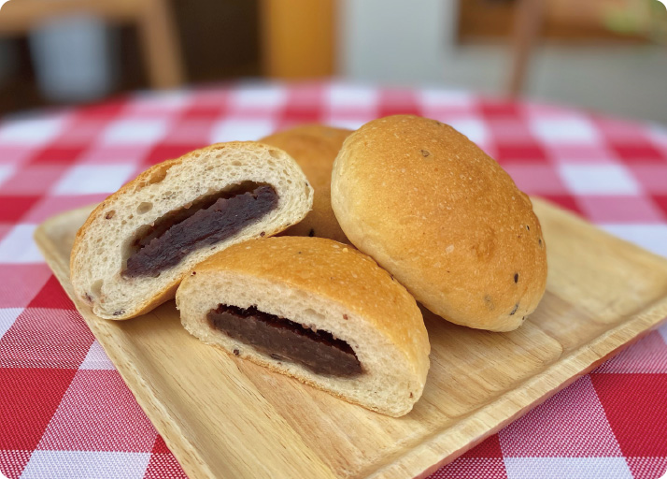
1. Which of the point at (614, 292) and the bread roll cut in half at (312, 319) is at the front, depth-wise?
The bread roll cut in half at (312, 319).
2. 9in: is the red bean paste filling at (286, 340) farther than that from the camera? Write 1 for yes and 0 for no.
1
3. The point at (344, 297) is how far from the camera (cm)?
31.3cm.
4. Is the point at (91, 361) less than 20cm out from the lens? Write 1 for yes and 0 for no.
0
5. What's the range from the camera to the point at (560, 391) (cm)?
33.0cm.
